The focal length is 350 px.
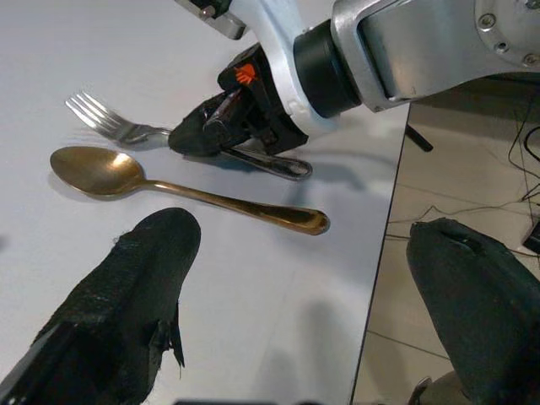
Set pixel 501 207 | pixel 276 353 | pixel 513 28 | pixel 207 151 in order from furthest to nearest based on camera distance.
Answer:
pixel 501 207 → pixel 207 151 → pixel 276 353 → pixel 513 28

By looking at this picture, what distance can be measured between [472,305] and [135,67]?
34.6 centimetres

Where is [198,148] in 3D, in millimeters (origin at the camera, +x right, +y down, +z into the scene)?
(-47, -35, 221)

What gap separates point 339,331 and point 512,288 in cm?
11.4

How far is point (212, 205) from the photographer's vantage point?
0.218 meters

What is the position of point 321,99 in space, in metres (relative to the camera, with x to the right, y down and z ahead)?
(0.024, -0.050, 0.166)

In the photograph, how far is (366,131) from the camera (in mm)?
257

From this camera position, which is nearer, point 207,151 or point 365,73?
point 365,73

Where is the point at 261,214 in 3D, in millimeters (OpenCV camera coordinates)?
(-6, 8, 210)

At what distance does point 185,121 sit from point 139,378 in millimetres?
177

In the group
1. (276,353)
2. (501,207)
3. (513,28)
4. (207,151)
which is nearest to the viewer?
(513,28)

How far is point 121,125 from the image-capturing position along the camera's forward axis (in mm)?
268

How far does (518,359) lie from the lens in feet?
0.199

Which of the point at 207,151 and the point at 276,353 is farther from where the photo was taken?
the point at 207,151

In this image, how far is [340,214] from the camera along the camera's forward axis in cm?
21.1

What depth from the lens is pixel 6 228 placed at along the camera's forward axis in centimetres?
21.4

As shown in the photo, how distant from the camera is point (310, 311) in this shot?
0.573 feet

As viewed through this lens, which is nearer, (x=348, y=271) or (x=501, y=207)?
(x=348, y=271)

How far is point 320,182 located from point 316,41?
9.3 cm

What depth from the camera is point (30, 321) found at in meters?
0.176

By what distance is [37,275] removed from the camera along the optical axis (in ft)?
0.632

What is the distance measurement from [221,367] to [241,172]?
0.123 meters

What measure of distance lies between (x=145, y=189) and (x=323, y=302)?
0.450 feet
